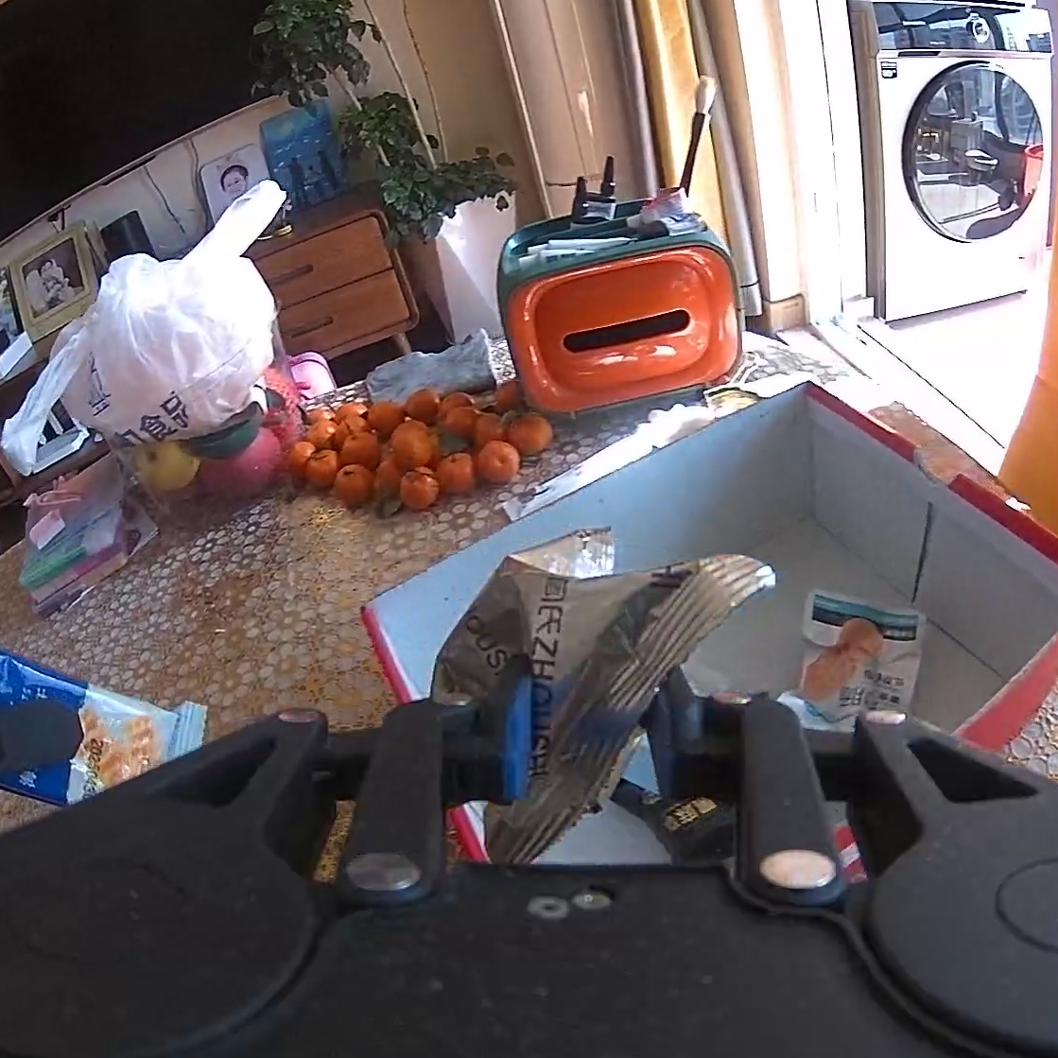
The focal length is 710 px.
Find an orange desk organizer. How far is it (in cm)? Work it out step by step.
Location: (633, 320)
Endpoints: (505, 328), (735, 281)
Size in pixels = √((735 − 505)² + (328 − 281)²) = 235 px
Actual size ≈ 18.2 cm
Depth = focal length × actual size ÷ size in pixels = 710 × 18.2 ÷ 235 = 55.0 cm
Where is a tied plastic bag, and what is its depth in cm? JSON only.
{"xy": [170, 351], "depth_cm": 50.0}
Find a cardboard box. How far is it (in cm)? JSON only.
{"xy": [800, 483], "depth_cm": 43.2}
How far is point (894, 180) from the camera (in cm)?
140.5
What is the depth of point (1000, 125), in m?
1.390
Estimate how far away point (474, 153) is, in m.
1.634
